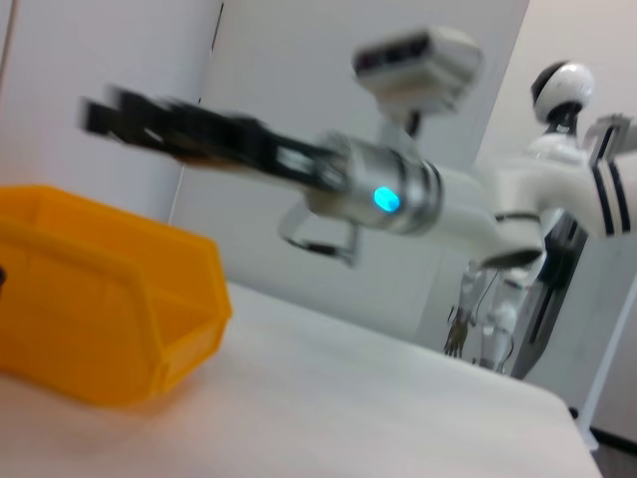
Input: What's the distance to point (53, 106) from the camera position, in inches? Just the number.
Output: 22.8
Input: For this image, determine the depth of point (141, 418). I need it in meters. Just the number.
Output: 0.470
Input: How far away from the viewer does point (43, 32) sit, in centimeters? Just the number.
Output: 53.2
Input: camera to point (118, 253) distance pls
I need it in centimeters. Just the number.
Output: 57.3
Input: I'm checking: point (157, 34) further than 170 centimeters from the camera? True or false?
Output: false
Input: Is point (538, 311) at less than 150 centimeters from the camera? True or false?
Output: false
